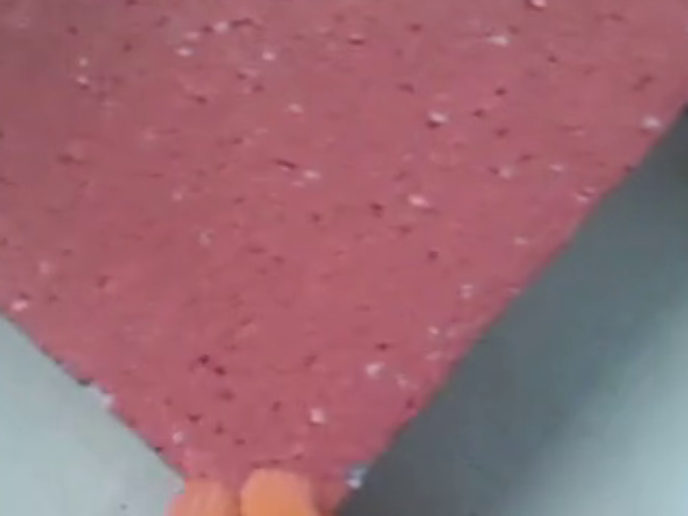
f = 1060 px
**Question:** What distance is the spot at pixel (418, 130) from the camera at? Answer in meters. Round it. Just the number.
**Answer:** 0.17

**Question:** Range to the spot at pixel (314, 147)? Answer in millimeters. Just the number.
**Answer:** 166

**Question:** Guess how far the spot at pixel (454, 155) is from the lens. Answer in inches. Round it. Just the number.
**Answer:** 7

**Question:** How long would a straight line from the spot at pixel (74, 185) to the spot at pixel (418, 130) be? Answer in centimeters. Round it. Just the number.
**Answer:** 5

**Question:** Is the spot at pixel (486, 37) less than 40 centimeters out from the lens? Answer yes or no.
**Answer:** Yes.

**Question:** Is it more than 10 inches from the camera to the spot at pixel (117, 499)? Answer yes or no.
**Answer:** No.

